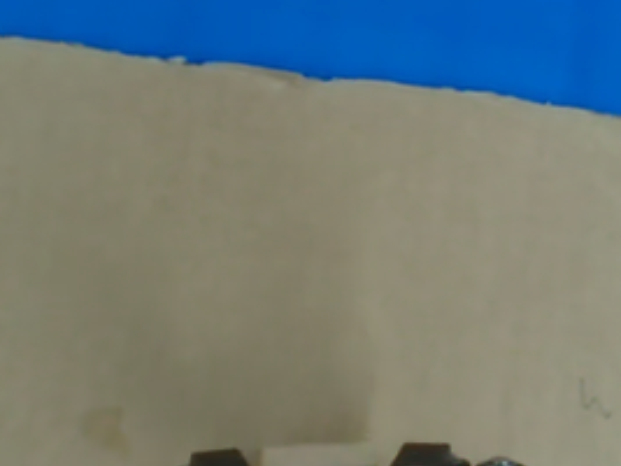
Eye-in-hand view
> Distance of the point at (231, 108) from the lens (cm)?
Maybe 30.2 cm.
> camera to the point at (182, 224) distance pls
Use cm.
30.0 cm, roughly.
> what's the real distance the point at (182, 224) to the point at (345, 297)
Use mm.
Approximately 51 mm.
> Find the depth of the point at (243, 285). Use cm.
30.0 cm, roughly.
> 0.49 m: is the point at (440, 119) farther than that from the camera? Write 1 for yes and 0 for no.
0
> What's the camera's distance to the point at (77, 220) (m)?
About 0.299 m.
